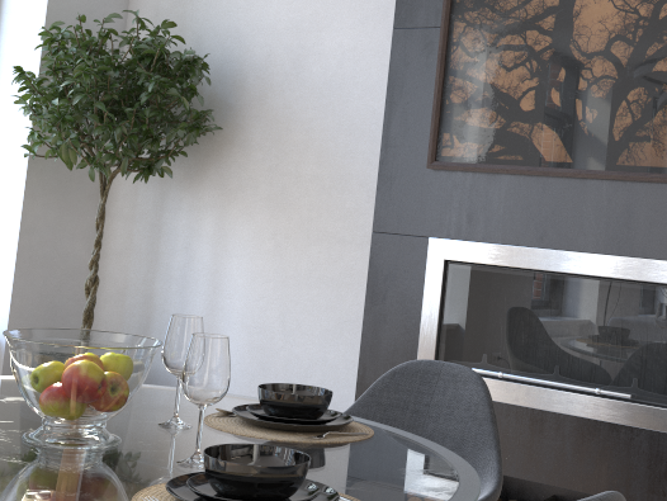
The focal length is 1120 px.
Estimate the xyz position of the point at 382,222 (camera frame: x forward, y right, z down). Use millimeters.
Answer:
(3983, 173, -99)

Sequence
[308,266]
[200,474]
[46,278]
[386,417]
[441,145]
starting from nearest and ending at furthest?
[200,474] → [386,417] → [441,145] → [308,266] → [46,278]

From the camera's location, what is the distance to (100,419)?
2.06 metres

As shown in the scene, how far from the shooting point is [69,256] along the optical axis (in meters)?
5.20

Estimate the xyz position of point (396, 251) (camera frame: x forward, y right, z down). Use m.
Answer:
(3.94, 0.22, 0.00)

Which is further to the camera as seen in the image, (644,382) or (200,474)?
(644,382)

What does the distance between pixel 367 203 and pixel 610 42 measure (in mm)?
1303

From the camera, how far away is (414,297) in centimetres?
389

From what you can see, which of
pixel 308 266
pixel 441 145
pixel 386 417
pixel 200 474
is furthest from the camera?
pixel 308 266

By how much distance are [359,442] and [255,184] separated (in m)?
2.58

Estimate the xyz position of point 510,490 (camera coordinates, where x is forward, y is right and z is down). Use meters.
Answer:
(3.99, 0.62, 0.84)

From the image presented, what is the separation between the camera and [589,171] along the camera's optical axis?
3.48 meters

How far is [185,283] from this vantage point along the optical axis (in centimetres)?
499

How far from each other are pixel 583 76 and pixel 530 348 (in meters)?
0.89

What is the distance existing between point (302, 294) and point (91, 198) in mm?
1251

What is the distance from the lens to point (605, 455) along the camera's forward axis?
135 inches

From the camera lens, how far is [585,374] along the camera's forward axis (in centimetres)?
350

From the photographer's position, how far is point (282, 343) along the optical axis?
4645 mm

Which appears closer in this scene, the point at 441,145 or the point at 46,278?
the point at 441,145

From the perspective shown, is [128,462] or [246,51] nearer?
[128,462]

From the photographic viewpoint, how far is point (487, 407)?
8.81 feet

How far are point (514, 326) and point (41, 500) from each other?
2230 millimetres

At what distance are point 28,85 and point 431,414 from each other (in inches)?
103
